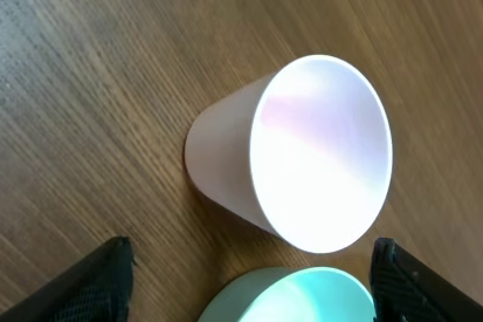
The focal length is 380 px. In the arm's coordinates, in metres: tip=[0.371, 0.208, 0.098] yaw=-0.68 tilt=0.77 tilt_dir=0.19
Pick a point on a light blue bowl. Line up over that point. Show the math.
Light blue bowl: pixel (311, 300)
Where the gripper would land: (129, 207)
Gap right in the picture ≈ 0.115 m
Gap up in the picture ≈ -0.065 m
Picture right, in the arm's axes = (cos(yaw), sin(yaw)) = (cos(-0.68), sin(-0.68)) = (0.778, -0.629)
Picture up, in the arm's axes = (-sin(yaw), cos(yaw)) = (0.629, 0.778)
Move = gap right × picture right + gap up × picture up = 0.115 × (0.778, -0.629) + (-0.065) × (0.629, 0.778) = (0.049, -0.123) m
Goal = tip + move = (0.371, 0.208) + (0.049, -0.123) = (0.420, 0.085) m
Length of the move = √(0.049² + (-0.123)²) = 0.132 m
Lined up already (within 0.02 m)? 0.132 ≥ 0.02, so no
